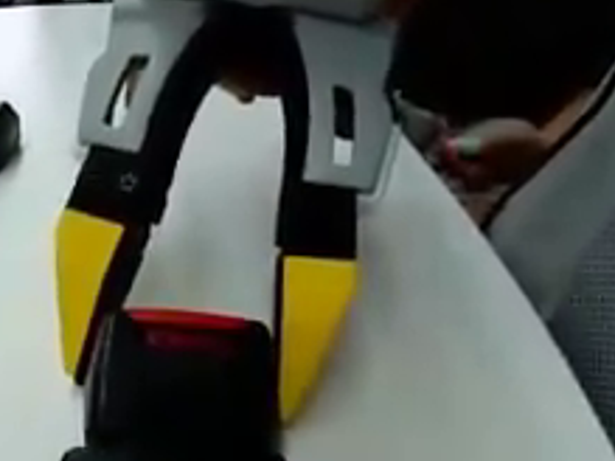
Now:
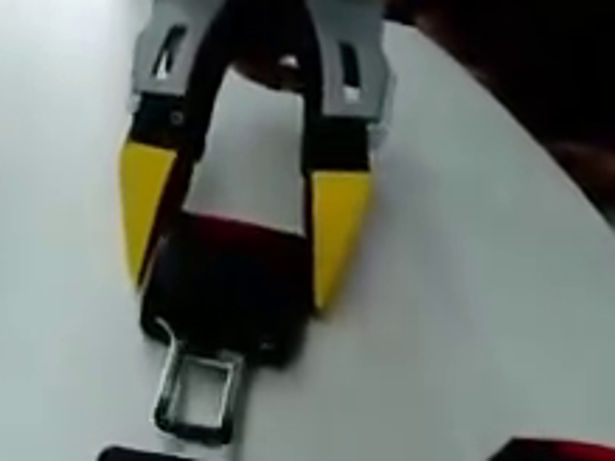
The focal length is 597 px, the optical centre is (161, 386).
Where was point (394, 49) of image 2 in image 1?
hidden
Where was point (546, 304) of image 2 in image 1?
hidden
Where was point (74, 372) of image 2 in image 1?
out of view
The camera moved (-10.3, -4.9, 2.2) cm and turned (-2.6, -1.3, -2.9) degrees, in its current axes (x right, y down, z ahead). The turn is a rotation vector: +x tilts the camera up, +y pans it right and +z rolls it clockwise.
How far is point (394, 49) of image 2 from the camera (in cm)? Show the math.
Same point in image 1: hidden, so can't triangulate
Estimated depth ≈ 44.8 cm
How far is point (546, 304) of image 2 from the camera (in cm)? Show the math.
Same point in image 1: hidden, so can't triangulate
Estimated depth ≈ 22.5 cm
